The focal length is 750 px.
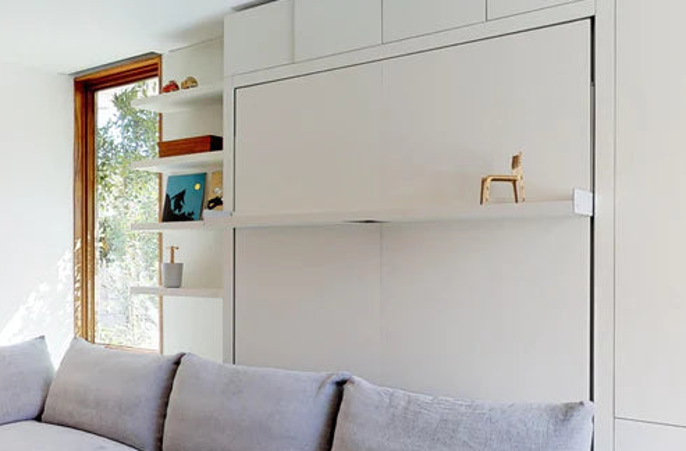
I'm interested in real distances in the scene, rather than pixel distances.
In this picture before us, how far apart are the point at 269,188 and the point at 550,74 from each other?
1299 millimetres

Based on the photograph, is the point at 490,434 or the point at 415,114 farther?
the point at 415,114

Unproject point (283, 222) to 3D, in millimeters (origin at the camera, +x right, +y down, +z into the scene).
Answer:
(-264, -11, 3243)

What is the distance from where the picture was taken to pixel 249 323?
3.66 metres

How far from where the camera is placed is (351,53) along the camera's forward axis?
11.3 ft

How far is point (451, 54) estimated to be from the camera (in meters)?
3.19

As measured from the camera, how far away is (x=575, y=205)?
2.74 meters

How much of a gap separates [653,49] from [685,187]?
47cm

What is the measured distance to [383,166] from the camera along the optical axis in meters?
3.33

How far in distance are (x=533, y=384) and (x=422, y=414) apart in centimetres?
50

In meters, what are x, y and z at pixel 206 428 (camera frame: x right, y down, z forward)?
(-0.57, 0.85, 3.06)

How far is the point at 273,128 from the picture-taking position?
12.0ft

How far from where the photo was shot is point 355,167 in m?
3.40

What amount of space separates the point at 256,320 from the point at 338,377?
2.50ft

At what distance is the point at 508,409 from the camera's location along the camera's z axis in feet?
8.54

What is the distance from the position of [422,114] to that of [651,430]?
56.6 inches

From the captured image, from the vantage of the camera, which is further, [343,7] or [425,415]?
[343,7]

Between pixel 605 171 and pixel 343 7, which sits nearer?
pixel 605 171

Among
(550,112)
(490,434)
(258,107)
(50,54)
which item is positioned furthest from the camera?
(50,54)

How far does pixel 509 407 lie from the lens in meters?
2.61

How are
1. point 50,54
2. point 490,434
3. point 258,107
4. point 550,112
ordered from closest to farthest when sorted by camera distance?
point 490,434
point 550,112
point 258,107
point 50,54

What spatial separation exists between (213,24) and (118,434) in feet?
7.10

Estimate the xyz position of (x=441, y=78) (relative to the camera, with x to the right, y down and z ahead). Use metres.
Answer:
(0.36, -0.57, 3.20)
